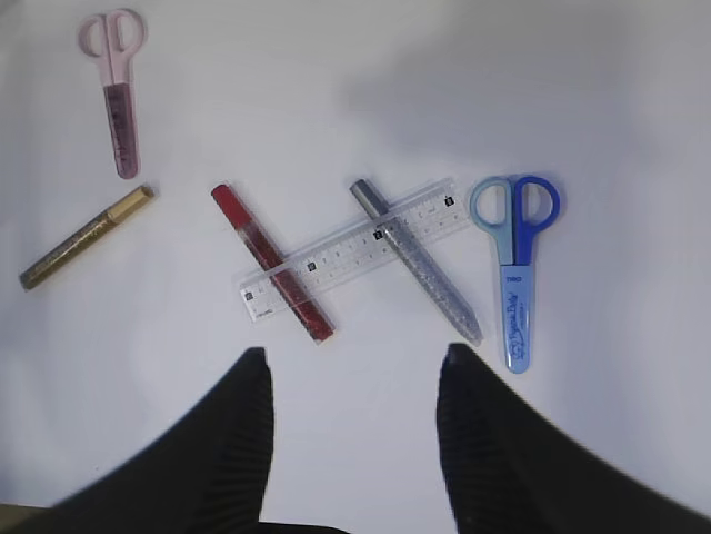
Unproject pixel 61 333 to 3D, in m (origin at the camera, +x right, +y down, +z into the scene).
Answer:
(-0.232, 0.068, 0.431)

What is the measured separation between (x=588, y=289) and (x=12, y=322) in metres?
0.433

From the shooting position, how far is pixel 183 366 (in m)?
0.407

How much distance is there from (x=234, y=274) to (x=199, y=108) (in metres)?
0.122

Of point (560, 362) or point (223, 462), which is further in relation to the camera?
point (560, 362)

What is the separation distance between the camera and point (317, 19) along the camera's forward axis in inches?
14.62

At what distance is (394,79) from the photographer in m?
0.361

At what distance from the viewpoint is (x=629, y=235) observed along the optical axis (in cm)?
33.2

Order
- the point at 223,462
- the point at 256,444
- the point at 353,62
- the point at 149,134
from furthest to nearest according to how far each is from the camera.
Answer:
the point at 149,134 > the point at 353,62 > the point at 256,444 > the point at 223,462

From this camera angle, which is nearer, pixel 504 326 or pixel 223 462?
pixel 223 462

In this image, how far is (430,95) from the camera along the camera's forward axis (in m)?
0.356

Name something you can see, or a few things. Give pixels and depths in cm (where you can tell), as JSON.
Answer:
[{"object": "clear ruler", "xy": [350, 250]}, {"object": "silver glue pen", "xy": [417, 261], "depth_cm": 35.1}, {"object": "red glue pen", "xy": [272, 261], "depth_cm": 37.5}, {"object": "gold glue pen", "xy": [83, 236], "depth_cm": 41.1}]

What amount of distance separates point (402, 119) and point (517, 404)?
29.1 cm

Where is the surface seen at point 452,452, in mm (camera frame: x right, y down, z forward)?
(18, 40, 106)

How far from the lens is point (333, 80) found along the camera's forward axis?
371 millimetres

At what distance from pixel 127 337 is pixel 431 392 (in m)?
0.233

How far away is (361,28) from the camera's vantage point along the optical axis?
36.4cm

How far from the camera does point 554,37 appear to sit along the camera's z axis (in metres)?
0.337
